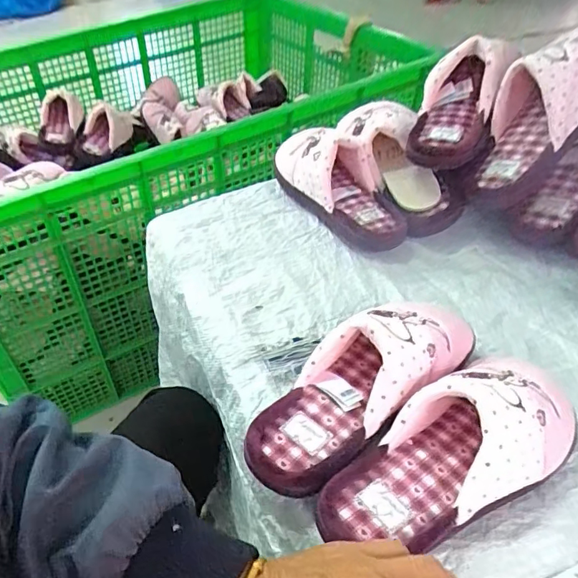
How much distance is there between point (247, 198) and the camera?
674mm

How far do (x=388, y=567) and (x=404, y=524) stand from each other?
0.06 m

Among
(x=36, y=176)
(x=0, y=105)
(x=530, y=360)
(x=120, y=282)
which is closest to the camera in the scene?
(x=530, y=360)

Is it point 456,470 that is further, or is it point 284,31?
point 284,31

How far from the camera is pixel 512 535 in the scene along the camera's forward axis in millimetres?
358

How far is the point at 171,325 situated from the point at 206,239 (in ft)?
0.38

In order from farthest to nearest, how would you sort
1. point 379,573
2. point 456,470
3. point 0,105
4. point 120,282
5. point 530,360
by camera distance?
point 0,105, point 120,282, point 530,360, point 456,470, point 379,573

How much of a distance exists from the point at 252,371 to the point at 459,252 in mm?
301

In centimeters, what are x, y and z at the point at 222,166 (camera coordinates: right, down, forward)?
(-12.0, -20.4, 87.0)

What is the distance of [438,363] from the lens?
1.388 ft

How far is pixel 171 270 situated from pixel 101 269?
308 mm

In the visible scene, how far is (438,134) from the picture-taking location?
0.62 m

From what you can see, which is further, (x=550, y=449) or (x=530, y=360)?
(x=530, y=360)

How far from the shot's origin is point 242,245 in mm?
602

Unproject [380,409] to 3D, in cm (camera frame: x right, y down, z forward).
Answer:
(6.9, 9.5, 38.6)

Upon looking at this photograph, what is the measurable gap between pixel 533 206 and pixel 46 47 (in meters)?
1.09

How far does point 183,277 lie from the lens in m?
0.56

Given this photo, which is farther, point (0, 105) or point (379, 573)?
point (0, 105)

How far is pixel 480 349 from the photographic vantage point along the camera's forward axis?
1.606 feet

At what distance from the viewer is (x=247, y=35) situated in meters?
1.48

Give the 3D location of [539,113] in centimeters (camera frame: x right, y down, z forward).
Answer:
(27.2, -19.0, 63.0)

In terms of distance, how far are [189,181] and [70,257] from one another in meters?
0.24

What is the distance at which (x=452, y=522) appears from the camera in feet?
1.11
